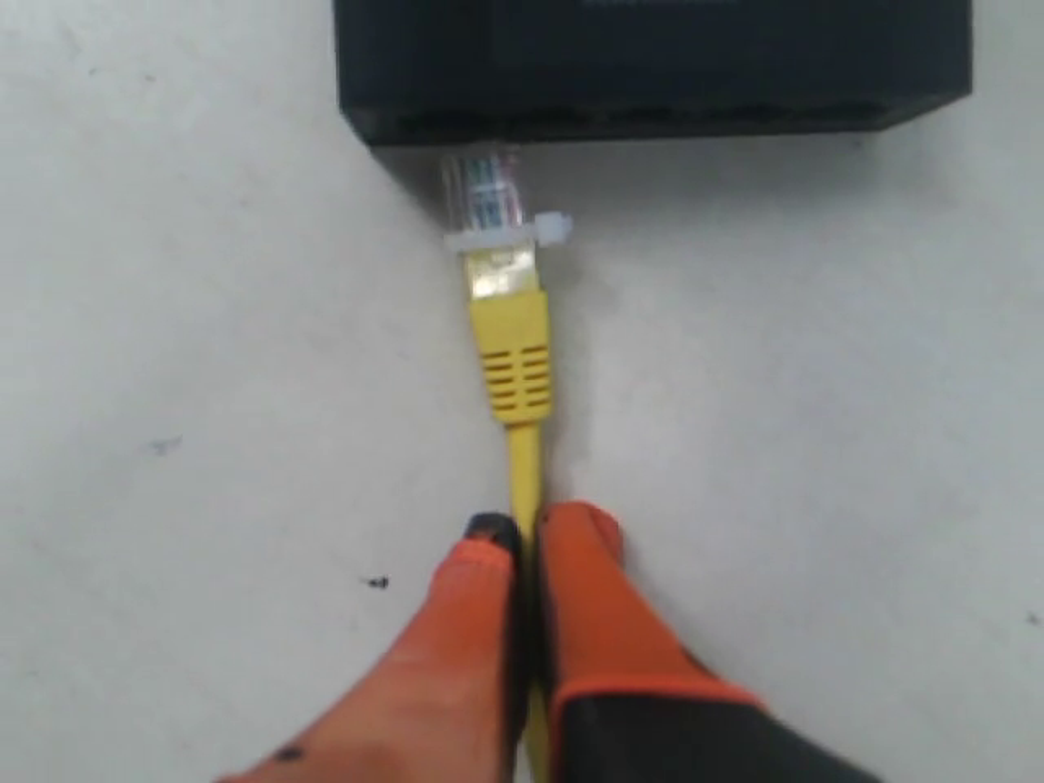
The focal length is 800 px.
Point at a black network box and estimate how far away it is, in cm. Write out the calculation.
Pixel: (436, 72)
Edge pixels: (340, 72), (971, 72)
Size in pixels = 971 - 340 = 631 px
Physical size ≈ 8.2 cm
Distance from the camera = focal length * physical size / size in pixels = 800 * 8.2 / 631 = 10.4 cm
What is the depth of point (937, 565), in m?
0.134
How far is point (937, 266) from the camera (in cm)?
13.1
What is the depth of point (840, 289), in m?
0.130
